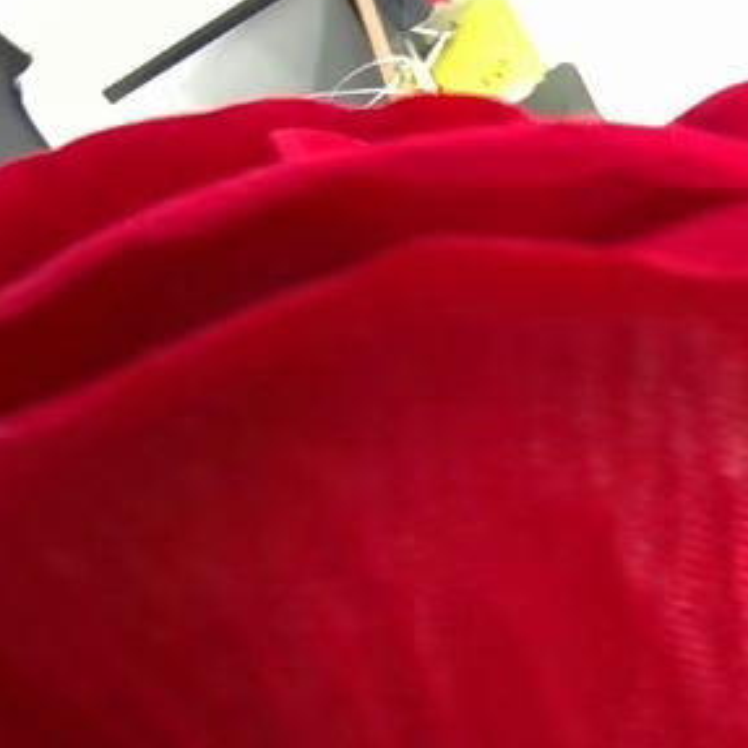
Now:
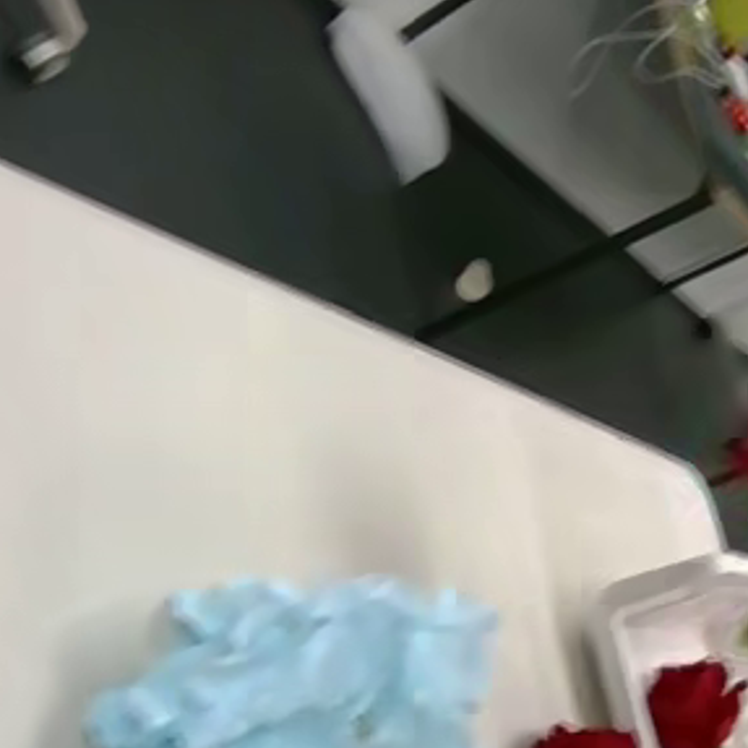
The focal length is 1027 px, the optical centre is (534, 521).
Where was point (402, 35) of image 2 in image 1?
[106, 95]
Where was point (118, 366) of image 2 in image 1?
out of view
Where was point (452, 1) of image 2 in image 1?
[159, 58]
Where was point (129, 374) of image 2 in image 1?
out of view
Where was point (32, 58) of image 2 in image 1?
out of view
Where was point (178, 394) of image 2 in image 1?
out of view
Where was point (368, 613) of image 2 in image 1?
out of view
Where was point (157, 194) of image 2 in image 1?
out of view
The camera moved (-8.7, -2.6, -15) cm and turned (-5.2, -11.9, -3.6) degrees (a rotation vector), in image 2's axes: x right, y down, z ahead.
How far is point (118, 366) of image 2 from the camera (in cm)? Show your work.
Match in image 1: out of view, so can't triangulate
Depth ≈ 46.5 cm
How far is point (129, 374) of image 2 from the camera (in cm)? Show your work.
Match in image 1: out of view, so can't triangulate
Depth ≈ 47.0 cm
